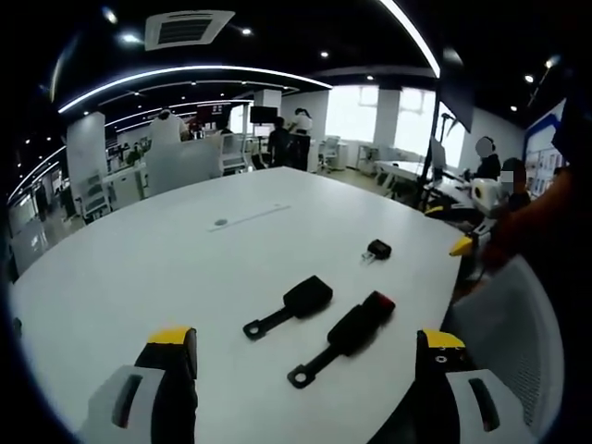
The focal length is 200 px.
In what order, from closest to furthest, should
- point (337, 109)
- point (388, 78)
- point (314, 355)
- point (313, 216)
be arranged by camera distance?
point (314, 355), point (313, 216), point (388, 78), point (337, 109)

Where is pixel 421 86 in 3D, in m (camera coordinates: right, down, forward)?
(2.747, -3.582, 3.010)

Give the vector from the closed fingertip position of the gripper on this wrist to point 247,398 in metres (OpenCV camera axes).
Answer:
(-0.077, 0.144, 0.063)

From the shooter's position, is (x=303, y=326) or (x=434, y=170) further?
(x=434, y=170)

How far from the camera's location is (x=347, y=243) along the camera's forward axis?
0.503m

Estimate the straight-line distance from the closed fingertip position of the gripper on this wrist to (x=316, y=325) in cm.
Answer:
19.4

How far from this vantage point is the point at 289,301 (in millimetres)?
303

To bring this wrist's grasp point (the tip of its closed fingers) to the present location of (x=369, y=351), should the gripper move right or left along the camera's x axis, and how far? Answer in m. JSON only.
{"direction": "right", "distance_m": 0.093}

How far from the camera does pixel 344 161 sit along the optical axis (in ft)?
15.575

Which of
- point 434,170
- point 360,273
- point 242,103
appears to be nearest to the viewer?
point 360,273

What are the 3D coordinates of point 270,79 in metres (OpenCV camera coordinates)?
(-1.084, -4.920, 4.580)

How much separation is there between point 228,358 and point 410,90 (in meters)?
5.547

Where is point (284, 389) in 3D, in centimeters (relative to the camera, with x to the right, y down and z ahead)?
(-2.7, 19.5, 19.6)

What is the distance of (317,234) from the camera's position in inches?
21.02

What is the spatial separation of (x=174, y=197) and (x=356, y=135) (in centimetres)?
517.2

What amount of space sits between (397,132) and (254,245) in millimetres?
4974

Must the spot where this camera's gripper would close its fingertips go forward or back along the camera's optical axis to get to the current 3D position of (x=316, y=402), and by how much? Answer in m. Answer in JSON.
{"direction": "forward", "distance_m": 0.066}

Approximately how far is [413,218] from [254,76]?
6312 mm

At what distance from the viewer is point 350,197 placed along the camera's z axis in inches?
32.45

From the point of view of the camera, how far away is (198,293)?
322 mm

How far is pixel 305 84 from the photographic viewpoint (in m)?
4.941

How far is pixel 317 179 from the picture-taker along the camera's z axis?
3.400ft

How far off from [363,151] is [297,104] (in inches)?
129.38

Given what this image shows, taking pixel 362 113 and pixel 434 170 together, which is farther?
pixel 362 113

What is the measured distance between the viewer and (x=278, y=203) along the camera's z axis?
0.707 metres

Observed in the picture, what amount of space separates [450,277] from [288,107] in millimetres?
7491

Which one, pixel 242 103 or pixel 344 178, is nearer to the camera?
pixel 344 178
